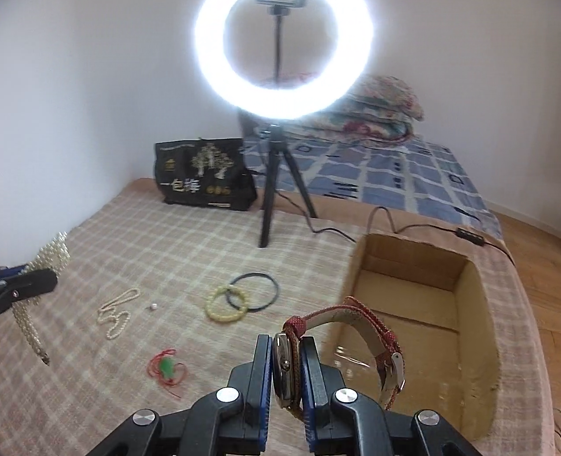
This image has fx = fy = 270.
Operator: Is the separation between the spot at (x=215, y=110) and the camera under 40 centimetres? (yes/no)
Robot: No.
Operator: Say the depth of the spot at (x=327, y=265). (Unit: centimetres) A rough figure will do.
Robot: 41 centimetres.
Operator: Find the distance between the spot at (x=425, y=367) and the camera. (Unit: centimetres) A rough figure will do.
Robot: 24 centimetres.
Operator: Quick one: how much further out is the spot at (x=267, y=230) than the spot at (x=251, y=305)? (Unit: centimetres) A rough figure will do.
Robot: 13 centimetres.
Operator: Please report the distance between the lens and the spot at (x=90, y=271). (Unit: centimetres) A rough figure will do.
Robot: 40 centimetres.
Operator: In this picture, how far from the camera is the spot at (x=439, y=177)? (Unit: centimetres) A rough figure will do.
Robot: 84 centimetres.
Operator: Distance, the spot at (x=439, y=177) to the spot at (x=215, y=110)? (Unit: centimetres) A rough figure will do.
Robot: 90 centimetres.
